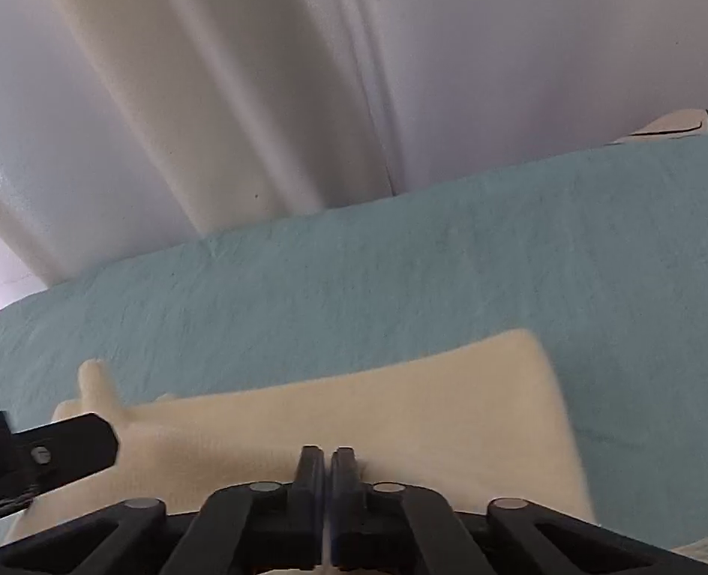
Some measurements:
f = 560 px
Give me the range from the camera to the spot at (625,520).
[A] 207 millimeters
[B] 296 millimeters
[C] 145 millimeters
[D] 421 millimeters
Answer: C
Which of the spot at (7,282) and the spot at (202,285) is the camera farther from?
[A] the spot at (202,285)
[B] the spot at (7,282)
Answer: B
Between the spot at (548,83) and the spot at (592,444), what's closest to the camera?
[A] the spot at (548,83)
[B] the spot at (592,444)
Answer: B
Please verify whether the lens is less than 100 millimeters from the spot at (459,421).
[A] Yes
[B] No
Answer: B
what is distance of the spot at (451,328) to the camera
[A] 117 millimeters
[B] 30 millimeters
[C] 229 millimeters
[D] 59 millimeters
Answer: C
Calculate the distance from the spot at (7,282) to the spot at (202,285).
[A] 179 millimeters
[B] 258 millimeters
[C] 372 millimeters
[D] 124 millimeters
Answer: B
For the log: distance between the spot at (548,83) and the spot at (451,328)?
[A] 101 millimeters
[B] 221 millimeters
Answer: B
